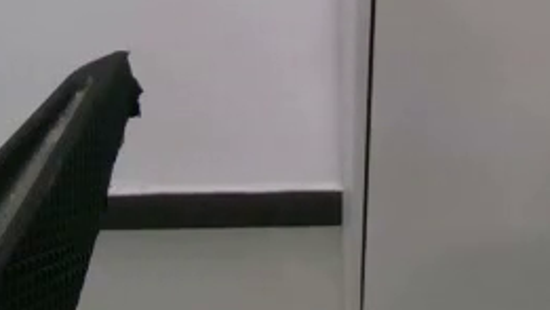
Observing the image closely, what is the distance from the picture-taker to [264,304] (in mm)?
799

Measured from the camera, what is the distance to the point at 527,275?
55.5cm

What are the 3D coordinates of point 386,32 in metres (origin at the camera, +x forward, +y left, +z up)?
(0.380, -0.063, 0.069)

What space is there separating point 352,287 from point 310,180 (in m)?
0.26

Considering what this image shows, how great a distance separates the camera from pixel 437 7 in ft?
1.21

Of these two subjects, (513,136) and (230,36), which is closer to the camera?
(513,136)

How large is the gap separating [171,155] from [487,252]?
392 mm

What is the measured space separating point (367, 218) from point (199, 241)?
0.39m

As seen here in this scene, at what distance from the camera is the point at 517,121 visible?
430 millimetres

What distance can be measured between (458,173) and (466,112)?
2.24 inches

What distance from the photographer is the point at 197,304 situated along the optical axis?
0.80 m

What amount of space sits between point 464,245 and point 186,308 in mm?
382

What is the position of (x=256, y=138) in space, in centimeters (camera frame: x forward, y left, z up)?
(77.1, 2.0, 2.0)

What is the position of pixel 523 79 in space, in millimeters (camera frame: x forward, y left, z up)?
(405, -151, 46)

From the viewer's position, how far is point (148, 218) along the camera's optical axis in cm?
85.2

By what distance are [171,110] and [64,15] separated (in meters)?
0.15

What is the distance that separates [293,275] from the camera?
0.82 m

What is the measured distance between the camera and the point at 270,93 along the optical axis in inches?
28.54

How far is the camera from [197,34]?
0.68 meters
